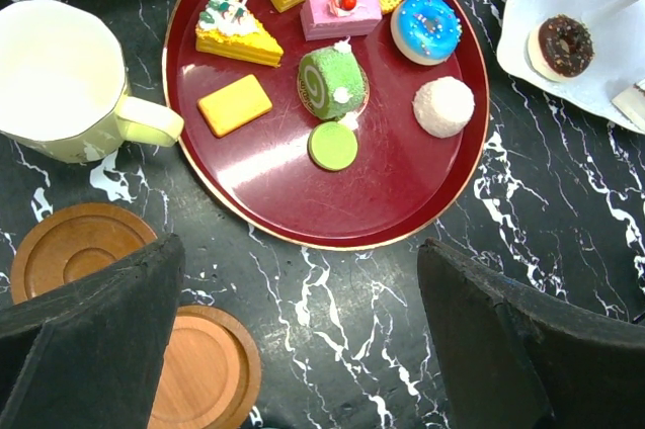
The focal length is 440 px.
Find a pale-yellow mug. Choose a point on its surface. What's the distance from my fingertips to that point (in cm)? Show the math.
Where the fingertips would meet: at (298, 242), depth: about 14.9 cm
Pale-yellow mug: at (44, 69), depth: about 24.3 cm
Forward = object depth - fingertip depth = 24.3 - 14.9 = 9.4 cm
Right of the fingertips: about -14.5 cm
Down from the fingertips: about -8.6 cm
Straight-line distance = sqrt(forward^2 + right^2 + down^2) = sqrt(9.4^2 + (-14.5)^2 + (-8.6)^2) = 19.3 cm
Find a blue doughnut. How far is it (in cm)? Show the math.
Location: (428, 26)
Edge pixels: (403, 2), (453, 51)
Apparent size = sqrt((453 - 403)^2 + (51 - 2)^2) = 70 px
Physical size: about 6.6 cm
Depth = focal length * physical size / apparent size = 440 * 6.6 / 70 = 41.5 cm
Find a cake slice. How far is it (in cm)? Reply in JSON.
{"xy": [232, 33], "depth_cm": 35.1}
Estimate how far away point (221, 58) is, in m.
0.381
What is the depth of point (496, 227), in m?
0.438
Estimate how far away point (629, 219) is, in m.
0.484
